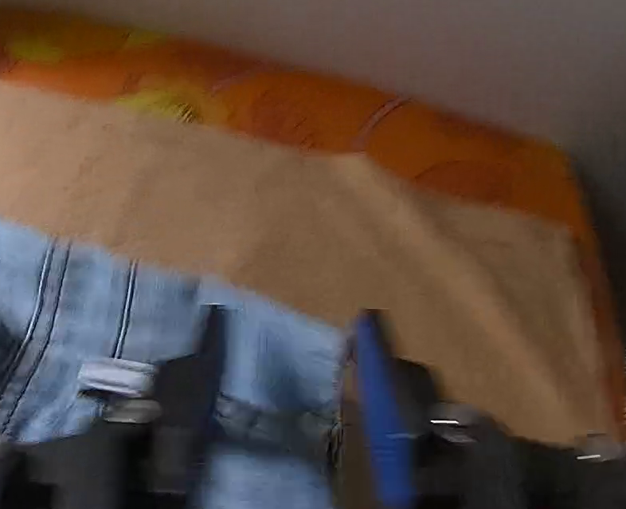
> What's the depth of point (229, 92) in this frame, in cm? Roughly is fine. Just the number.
28
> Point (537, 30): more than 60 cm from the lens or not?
no
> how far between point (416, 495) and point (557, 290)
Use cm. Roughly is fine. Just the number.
21
